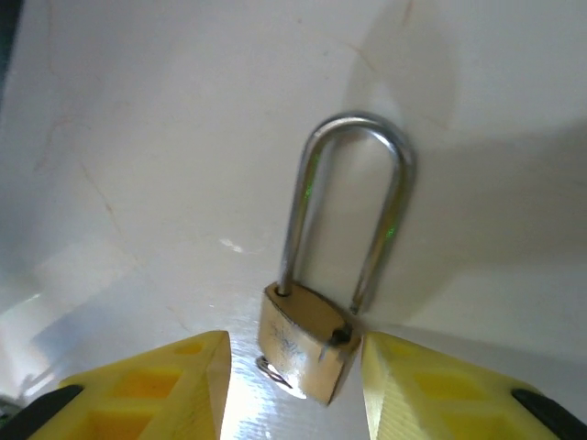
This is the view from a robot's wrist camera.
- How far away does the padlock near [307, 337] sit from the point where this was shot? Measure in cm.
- 8.9 centimetres
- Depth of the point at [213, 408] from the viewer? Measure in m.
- 0.078 metres
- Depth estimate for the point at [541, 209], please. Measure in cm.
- 6.8 centimetres
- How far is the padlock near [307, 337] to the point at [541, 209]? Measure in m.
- 0.058 metres
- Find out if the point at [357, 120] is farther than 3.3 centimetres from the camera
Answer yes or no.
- yes
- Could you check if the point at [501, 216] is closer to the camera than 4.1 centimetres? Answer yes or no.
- no
